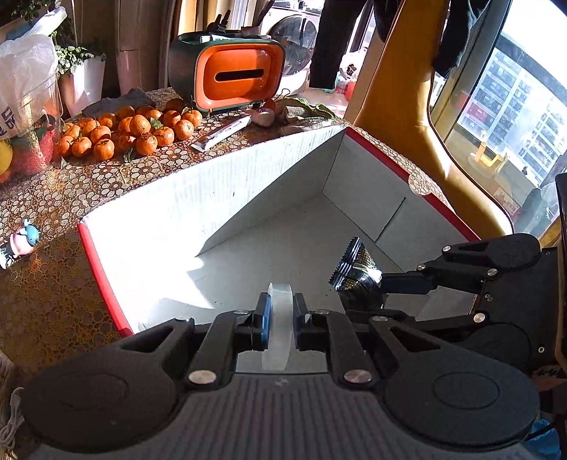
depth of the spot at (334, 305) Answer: Its depth is about 26.0 cm.
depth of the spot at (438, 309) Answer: Its depth is about 24.3 cm.
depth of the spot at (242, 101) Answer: Its depth is about 45.7 cm.
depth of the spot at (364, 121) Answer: Its depth is about 66.5 cm.
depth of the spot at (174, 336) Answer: Its depth is about 7.6 cm.
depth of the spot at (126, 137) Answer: Its depth is about 33.0 cm.
